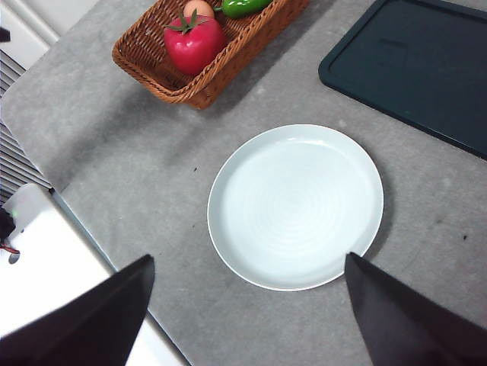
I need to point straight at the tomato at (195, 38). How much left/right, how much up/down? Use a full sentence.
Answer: Aligning the claw with the tomato at (195, 38) in the gripper frame takes 0.07 meters left and 0.08 meters up.
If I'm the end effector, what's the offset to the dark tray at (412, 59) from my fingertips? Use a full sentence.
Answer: The end effector reaches the dark tray at (412, 59) with its fingertips after moving 0.19 meters right, 0.06 meters up and 0.32 meters forward.
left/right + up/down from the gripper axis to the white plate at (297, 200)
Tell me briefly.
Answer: Shift 0.05 meters right and 0.08 meters down.
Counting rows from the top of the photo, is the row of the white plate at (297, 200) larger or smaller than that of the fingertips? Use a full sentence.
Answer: The row number is smaller for the white plate at (297, 200).
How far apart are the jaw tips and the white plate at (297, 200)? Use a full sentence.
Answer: The white plate at (297, 200) lies roughly 0.25 meters from the fingertips.
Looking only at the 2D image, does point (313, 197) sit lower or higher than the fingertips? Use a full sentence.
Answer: Point (313, 197) is higher in the 2D image.
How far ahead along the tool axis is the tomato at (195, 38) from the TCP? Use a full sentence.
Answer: The forward offset of the tomato at (195, 38) from the gripper's fingertips along the gripper's pointing direction is 0.37 meters.
